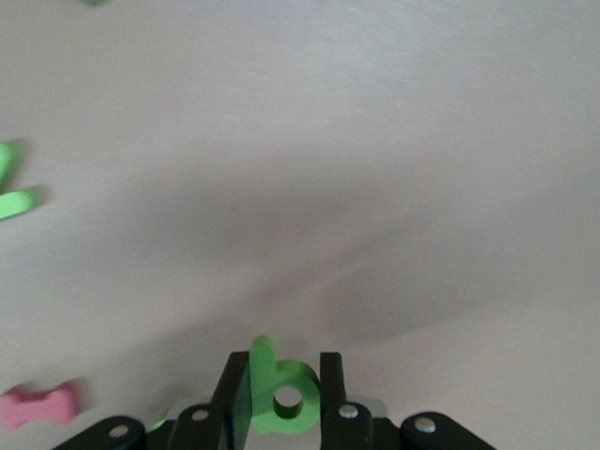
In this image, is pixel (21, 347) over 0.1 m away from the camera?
Yes
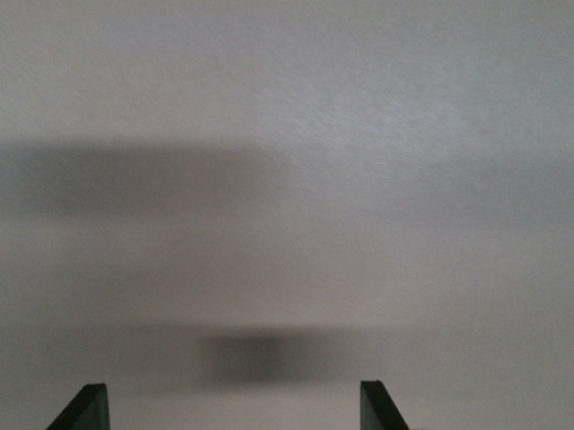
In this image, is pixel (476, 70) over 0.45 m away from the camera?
No
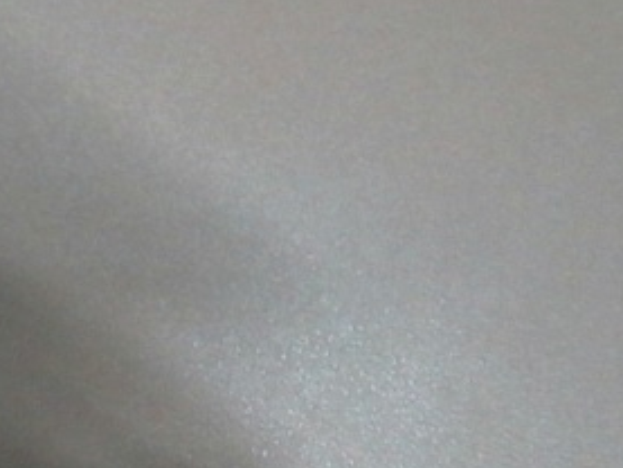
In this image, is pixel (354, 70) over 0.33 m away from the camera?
No
